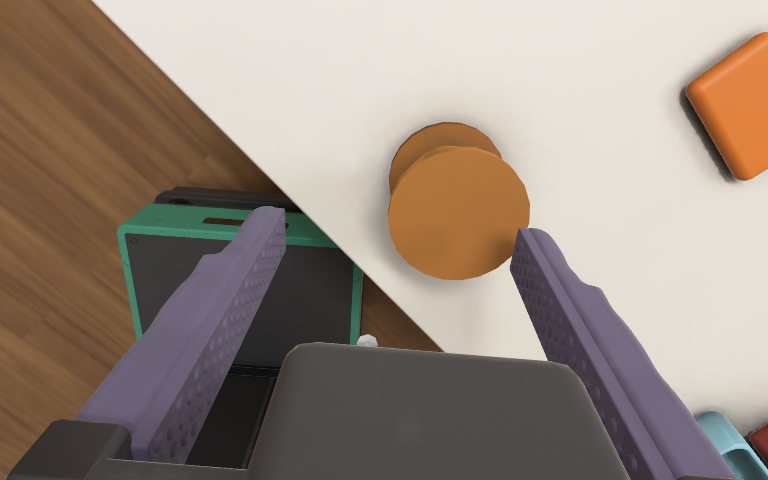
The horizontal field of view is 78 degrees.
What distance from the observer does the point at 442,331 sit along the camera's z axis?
272mm

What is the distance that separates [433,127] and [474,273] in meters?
0.07

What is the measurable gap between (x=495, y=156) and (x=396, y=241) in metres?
0.05

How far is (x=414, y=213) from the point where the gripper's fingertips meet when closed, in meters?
0.02

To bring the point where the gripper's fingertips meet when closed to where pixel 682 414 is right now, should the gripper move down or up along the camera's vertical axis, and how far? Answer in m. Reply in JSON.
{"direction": "down", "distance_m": 0.033}

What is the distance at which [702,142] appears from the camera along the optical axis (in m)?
0.22

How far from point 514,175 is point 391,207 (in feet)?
0.16

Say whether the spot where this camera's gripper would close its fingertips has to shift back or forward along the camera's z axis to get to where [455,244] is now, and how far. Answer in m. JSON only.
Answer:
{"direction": "forward", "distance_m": 0.024}

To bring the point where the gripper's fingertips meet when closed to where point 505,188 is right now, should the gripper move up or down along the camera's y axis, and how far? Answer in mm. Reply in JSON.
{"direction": "up", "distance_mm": 19}

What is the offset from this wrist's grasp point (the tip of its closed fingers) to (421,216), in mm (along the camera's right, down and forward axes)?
(9, -9, 19)

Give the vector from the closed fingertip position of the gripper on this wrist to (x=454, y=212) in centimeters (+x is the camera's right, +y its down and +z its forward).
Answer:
(2.2, -1.0, 1.8)

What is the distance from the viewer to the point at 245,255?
132mm

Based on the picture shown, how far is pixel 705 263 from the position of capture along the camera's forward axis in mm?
251

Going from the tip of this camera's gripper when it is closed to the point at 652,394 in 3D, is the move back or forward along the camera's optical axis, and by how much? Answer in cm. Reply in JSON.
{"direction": "back", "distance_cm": 7.6}

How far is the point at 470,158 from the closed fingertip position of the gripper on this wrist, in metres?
0.04

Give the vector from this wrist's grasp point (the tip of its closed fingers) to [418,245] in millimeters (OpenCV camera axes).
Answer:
(8, 3, 25)

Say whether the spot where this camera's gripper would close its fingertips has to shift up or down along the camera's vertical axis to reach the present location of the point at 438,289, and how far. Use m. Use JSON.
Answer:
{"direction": "down", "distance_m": 0.027}

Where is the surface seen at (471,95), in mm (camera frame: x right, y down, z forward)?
(40, -66, 216)

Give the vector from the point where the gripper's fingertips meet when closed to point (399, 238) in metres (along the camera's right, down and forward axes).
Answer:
(0.001, 0.000, 0.024)

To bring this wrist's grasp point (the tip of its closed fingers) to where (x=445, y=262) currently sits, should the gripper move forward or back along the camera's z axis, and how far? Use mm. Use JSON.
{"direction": "forward", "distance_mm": 28}
